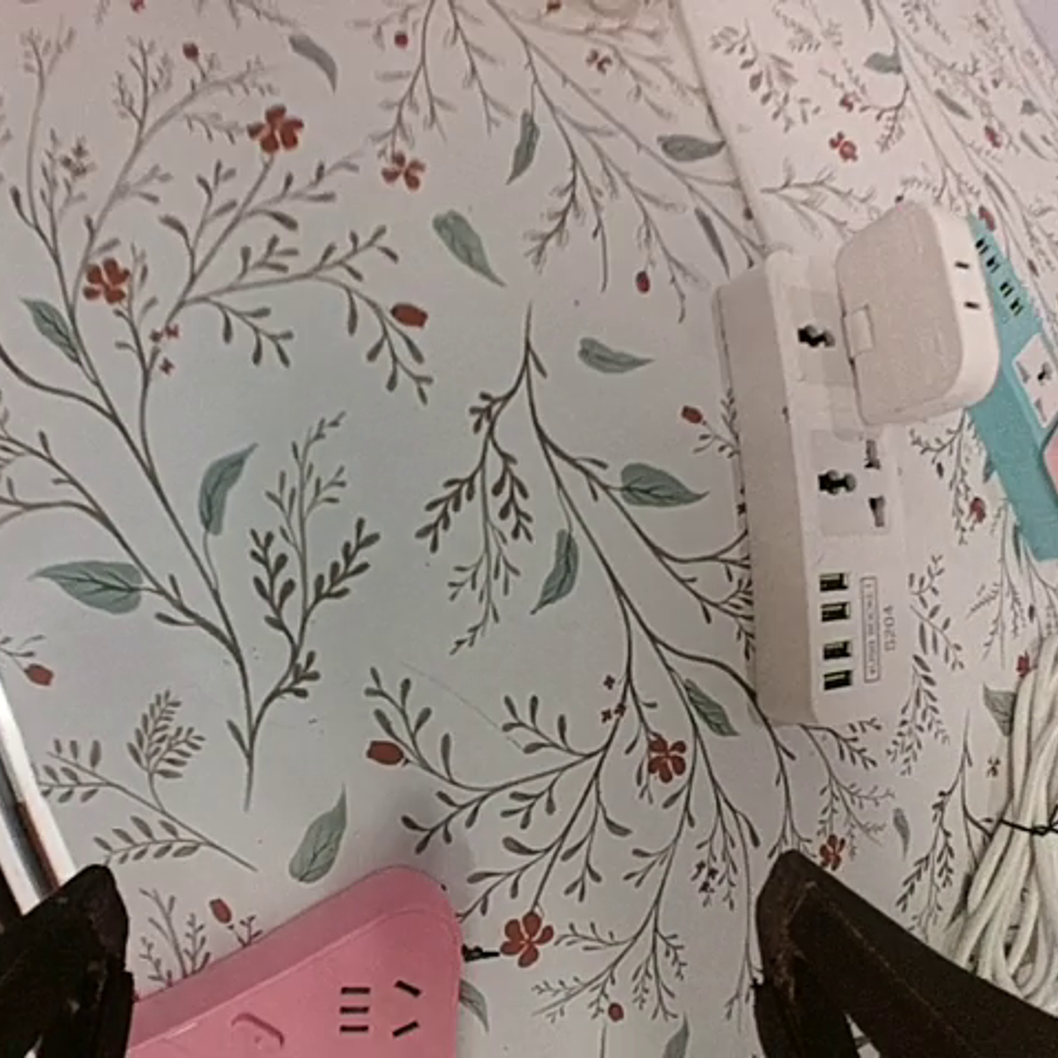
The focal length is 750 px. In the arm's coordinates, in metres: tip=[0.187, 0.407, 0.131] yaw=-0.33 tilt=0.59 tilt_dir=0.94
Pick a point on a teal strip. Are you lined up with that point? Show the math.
Teal strip: at (1023, 419)
Where the gripper would land: (359, 762)
Gap right in the picture ~ 0.273 m
Gap up in the picture ~ 0.109 m
Picture right, in the arm's axes = (cos(yaw), sin(yaw)) = (cos(-0.33), sin(-0.33)) = (0.946, -0.324)
Picture up, in the arm's axes = (-sin(yaw), cos(yaw)) = (0.324, 0.946)
Move = gap right * picture right + gap up * picture up = 0.273 * (0.946, -0.324) + 0.109 * (0.324, 0.946) = (0.294, 0.015) m
New position = tip + move = (0.187, 0.407) + (0.294, 0.015) = (0.481, 0.422) m
Length of the move = sqrt(0.294**2 + 0.015**2) = 0.294 m
Lined up (within 0.02 m)? 0.294 >= 0.02, so no
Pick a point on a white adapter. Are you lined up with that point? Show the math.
White adapter: at (915, 311)
Where the gripper would land: (359, 762)
Gap right in the picture ~ 0.158 m
Gap up in the picture ~ 0.124 m
Picture right, in the arm's axes = (cos(yaw), sin(yaw)) = (cos(-0.33), sin(-0.33)) = (0.946, -0.324)
Picture up, in the arm's axes = (-sin(yaw), cos(yaw)) = (0.324, 0.946)
Move = gap right * picture right + gap up * picture up = 0.158 * (0.946, -0.324) + 0.124 * (0.324, 0.946) = (0.190, 0.066) m
New position = tip + move = (0.187, 0.407) + (0.190, 0.066) = (0.377, 0.473) m
Length of the move = sqrt(0.190**2 + 0.066**2) = 0.201 m
Lined up (within 0.02 m)? 0.201 >= 0.02, so no
